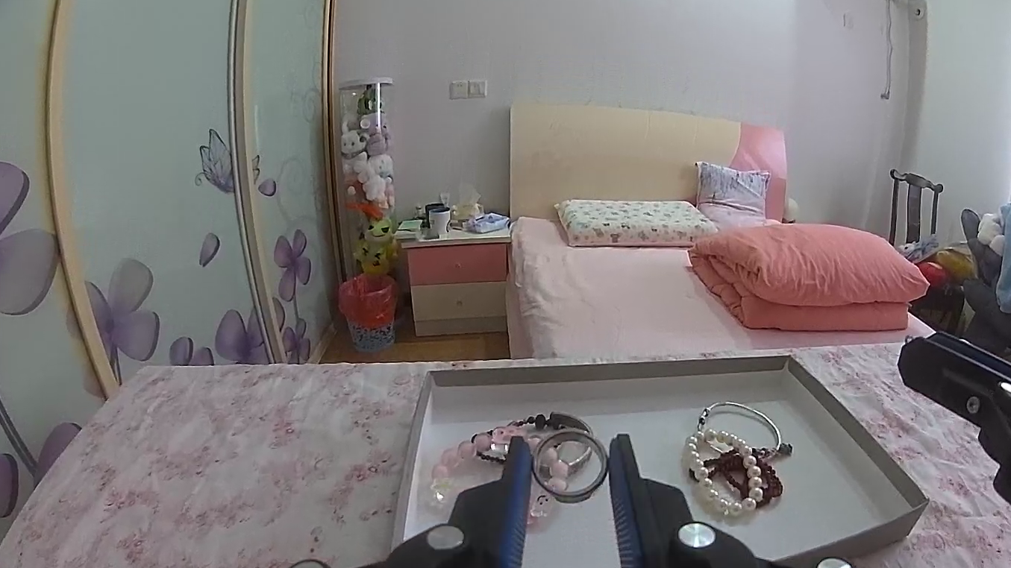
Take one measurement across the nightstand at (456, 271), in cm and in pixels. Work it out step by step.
Real span ≈ 47.0 cm
Edge pixels: (454, 229), (459, 333)
Span in the image = √((459 - 454)² + (333 - 229)²) = 104 px
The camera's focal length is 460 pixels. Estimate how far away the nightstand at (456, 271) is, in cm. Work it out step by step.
Distance from the camera = focal length × real span / span in the image = 460 × 47.0 / 104 = 207.9 cm
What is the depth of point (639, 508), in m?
0.089
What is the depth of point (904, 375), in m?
0.131
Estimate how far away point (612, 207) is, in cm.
200.9
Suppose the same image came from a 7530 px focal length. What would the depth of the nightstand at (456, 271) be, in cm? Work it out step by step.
Distance from the camera = focal length × real span / span in the image = 7530 × 47.0 / 104 = 3403.0 cm
